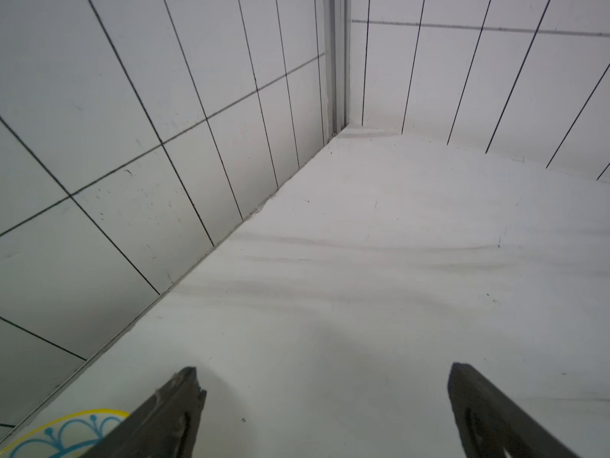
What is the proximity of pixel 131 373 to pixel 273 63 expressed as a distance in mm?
347

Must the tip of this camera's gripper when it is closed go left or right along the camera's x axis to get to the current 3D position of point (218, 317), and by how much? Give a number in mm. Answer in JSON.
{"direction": "left", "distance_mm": 79}

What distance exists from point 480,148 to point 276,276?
0.354m

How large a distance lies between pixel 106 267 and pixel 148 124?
0.132 metres

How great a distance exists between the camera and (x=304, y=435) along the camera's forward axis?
0.541ft

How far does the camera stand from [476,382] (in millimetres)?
77

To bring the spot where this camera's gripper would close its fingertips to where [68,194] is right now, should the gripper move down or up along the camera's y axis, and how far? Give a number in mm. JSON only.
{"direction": "up", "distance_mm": 76}

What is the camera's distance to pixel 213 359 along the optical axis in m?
0.201

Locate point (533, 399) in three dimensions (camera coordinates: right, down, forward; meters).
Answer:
(0.154, 0.107, 0.165)

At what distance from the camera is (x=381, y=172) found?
0.345 meters

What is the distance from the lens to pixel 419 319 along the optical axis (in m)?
0.207

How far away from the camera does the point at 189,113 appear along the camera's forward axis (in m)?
0.269

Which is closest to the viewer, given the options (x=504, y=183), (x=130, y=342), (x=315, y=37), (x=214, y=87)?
(x=130, y=342)

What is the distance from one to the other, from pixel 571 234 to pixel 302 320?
0.283 metres

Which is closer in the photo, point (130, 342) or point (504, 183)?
point (130, 342)

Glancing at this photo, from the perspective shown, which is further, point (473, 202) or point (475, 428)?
point (473, 202)

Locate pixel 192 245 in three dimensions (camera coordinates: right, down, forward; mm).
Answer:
(-136, 19, 320)

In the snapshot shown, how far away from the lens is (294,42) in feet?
1.161

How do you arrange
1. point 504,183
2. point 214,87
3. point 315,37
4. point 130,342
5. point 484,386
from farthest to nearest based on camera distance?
point 315,37
point 504,183
point 214,87
point 130,342
point 484,386

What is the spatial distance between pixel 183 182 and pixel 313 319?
0.641 feet

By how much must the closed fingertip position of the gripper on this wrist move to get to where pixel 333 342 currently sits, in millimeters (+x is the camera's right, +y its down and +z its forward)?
(19, 33, 107)

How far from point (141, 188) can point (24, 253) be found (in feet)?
0.304

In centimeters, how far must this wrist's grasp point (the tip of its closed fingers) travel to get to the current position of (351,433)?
10.3

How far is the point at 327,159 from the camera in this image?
379 mm

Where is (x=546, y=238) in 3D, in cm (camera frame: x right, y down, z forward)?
(24.5, 0.9, 24.8)

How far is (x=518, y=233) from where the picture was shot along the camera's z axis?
0.255m

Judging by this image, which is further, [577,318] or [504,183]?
[504,183]
